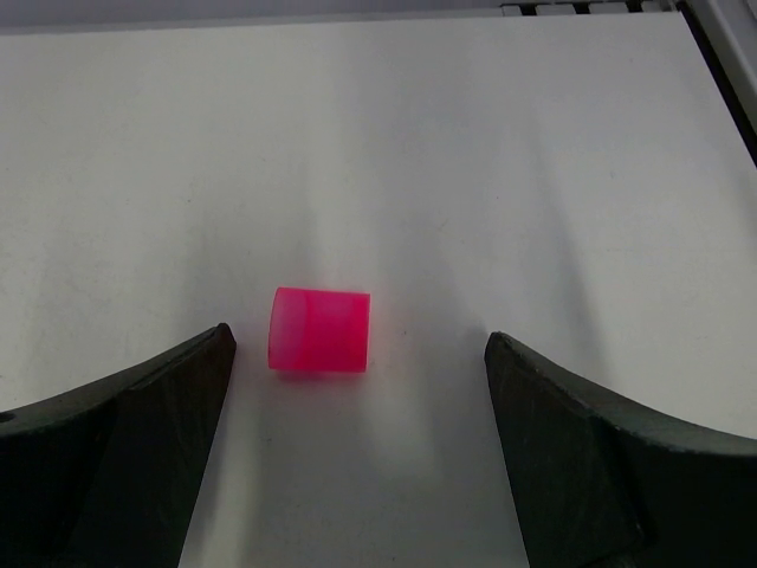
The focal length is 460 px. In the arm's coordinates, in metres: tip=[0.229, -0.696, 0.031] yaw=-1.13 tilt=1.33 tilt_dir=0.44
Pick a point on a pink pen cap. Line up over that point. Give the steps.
Pink pen cap: pixel (319, 326)
Where the gripper would land: (358, 341)
Error right in the picture ≈ -0.012 m
Error up in the picture ≈ 0.003 m
Picture right, in the arm's axes = (cos(yaw), sin(yaw)) = (cos(-1.13), sin(-1.13)) = (0.427, -0.904)
Picture up, in the arm's axes = (-sin(yaw), cos(yaw)) = (0.904, 0.427)
Move = error right × picture right + error up × picture up = -0.012 × (0.427, -0.904) + 0.003 × (0.904, 0.427) = (-0.002, 0.012) m
Target = tip + move = (0.229, -0.696) + (-0.002, 0.012) = (0.227, -0.684) m
Length of the move = √((-0.002)² + 0.012²) = 0.012 m
Already lined up (within 0.02 m)? 0.012 < 0.02, so yes
